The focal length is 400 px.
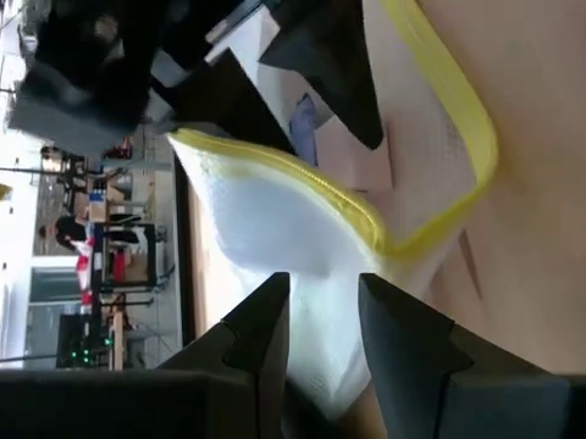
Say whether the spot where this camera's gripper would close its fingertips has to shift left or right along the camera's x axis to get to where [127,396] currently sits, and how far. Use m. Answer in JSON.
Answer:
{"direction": "left", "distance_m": 0.024}

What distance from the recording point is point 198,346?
2.51 inches

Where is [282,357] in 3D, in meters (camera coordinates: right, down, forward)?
(-0.002, 0.030, 0.086)

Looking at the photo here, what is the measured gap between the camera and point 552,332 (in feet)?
0.46

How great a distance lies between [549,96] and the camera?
5.73 inches

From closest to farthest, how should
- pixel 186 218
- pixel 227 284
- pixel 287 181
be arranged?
pixel 287 181, pixel 227 284, pixel 186 218

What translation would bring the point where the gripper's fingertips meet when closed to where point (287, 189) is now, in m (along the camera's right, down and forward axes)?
(-0.012, -0.031, 0.041)

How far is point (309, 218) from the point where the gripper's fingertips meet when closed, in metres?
0.05

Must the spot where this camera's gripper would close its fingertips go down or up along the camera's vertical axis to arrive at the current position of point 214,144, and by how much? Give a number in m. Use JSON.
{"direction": "up", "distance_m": 0.050}

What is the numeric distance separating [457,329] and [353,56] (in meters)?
0.13

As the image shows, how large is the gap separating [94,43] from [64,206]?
4.61m

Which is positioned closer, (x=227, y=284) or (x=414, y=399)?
(x=414, y=399)

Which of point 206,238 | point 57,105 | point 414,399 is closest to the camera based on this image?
point 414,399

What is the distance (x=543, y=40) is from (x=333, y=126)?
11.8 centimetres

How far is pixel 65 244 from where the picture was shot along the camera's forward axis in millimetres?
4095

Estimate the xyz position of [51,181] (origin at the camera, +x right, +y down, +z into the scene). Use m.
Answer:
(-2.514, -0.401, 4.083)

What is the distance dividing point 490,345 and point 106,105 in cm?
12.0

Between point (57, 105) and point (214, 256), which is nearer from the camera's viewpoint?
point (57, 105)

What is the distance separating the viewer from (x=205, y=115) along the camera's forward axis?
0.20m

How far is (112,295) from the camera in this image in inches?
159.46

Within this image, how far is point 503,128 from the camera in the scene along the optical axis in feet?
0.53

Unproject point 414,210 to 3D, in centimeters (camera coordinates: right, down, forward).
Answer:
(6.2, -0.5, 20.2)

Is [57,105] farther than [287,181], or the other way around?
[287,181]

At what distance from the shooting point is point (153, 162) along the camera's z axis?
3.72 metres

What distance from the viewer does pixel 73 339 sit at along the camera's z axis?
3319 millimetres

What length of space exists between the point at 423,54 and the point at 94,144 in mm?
161

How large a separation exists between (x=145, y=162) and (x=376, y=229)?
12.694ft
